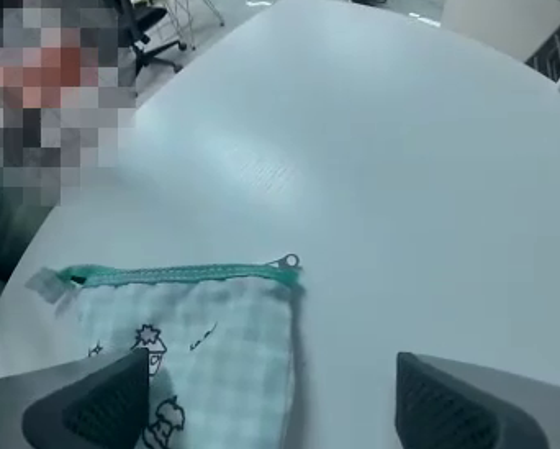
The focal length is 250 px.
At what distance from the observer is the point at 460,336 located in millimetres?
105

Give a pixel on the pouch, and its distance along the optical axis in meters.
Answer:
[200, 387], 0.083 meters

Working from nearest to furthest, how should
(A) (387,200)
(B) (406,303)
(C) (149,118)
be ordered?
(B) (406,303) → (A) (387,200) → (C) (149,118)

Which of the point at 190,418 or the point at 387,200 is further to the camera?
the point at 387,200

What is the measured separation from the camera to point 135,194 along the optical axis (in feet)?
0.585

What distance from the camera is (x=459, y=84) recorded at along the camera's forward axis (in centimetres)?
17.4

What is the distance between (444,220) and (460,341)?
68 mm

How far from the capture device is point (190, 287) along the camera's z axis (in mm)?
122

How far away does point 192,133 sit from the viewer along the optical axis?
193 millimetres

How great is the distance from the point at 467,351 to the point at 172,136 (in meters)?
0.254

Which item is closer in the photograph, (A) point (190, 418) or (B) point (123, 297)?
(A) point (190, 418)

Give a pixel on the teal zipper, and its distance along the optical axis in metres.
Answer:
(164, 276), 0.128 metres

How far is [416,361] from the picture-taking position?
0.065 metres

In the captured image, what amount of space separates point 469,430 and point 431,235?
4.26 inches

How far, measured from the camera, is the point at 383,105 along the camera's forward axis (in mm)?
173

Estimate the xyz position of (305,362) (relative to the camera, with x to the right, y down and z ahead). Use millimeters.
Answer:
(13, 69, 113)

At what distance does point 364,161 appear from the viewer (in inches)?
6.13

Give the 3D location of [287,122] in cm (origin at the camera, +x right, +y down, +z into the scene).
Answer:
(0.6, -7.8, 18.0)

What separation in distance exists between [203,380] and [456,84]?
275mm
